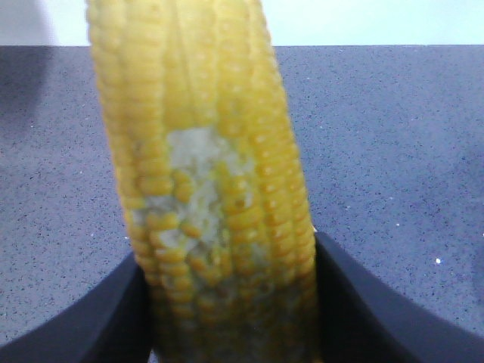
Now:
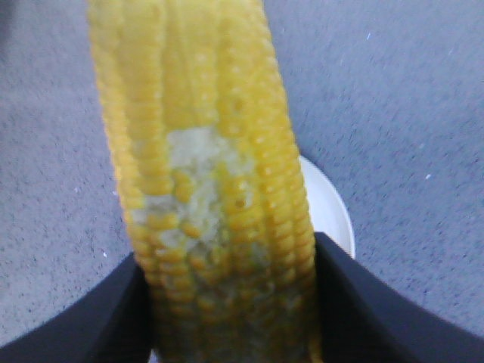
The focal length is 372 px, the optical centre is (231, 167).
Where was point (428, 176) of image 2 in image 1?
[398, 224]
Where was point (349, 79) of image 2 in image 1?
[328, 142]
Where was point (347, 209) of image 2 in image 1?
hidden
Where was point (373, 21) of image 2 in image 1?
[347, 95]
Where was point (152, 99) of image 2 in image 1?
moved
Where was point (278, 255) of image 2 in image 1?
moved
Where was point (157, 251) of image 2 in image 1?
moved
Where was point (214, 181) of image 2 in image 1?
moved
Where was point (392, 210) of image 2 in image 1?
[369, 253]
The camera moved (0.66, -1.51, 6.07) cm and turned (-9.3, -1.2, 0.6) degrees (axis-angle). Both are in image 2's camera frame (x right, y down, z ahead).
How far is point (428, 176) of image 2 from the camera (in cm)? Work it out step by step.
Same point in image 1: (398, 224)
Lens distortion: small
With the camera's turn undone = (398, 224) rotated by (9.3, 1.2, -0.6) degrees = (406, 162)
Shift in x = 406 - 428 = -22 px
Pixels from centre = 406 - 231 = 175 px
Depth = (focal length · move right - pixels from centre · move ahead) / shift = (372 · 0.66 - 175 · 6.07) / (-22) = (245.52 - 1062.25) / (-22) = -816.73 / (-22) = 37.1 cm
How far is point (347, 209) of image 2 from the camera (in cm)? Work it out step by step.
Same point in image 1: hidden, so can't triangulate
Depth by eye ≈ 35.6 cm
